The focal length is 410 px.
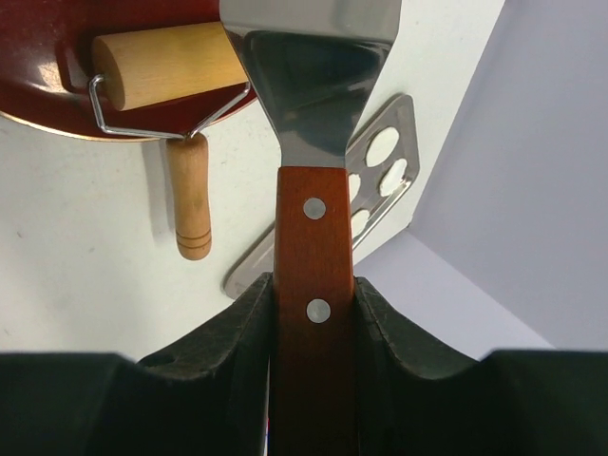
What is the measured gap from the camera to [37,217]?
28.5cm

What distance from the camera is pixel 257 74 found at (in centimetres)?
13.6

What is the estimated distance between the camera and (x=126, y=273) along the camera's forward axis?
0.381m

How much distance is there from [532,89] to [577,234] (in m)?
0.248

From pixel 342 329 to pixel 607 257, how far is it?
708 millimetres

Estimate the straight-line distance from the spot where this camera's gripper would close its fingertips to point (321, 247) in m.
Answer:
0.029

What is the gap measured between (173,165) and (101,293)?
0.157 m

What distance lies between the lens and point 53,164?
0.269 meters

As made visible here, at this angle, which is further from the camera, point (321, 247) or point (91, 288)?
point (91, 288)

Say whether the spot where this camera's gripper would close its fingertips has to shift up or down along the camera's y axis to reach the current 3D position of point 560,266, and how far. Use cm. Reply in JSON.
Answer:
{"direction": "down", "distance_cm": 5.0}

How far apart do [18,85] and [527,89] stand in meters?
0.659

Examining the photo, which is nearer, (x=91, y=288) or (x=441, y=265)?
(x=91, y=288)

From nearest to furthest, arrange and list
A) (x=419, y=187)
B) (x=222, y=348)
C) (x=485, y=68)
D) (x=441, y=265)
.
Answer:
(x=222, y=348), (x=485, y=68), (x=419, y=187), (x=441, y=265)

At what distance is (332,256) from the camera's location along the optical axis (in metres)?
0.122

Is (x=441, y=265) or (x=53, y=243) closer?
(x=53, y=243)

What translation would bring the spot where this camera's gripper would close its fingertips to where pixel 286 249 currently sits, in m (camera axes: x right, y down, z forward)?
(-0.008, -0.012, -0.027)

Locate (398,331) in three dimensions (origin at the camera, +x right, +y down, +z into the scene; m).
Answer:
(0.020, 0.022, 0.088)

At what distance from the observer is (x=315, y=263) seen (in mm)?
121

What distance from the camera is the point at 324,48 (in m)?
0.132

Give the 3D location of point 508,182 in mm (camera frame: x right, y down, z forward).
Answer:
(364, -80, 715)

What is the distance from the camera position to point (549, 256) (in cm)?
71.5

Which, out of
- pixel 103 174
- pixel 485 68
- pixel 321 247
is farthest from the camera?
pixel 485 68

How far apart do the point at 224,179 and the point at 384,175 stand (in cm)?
32.2

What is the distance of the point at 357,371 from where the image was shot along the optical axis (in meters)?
0.097

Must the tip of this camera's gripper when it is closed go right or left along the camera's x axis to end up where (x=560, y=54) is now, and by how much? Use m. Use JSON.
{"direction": "right", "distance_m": 0.365}

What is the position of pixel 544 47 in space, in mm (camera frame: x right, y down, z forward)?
(352, -264, 581)

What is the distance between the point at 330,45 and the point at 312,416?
0.363 ft
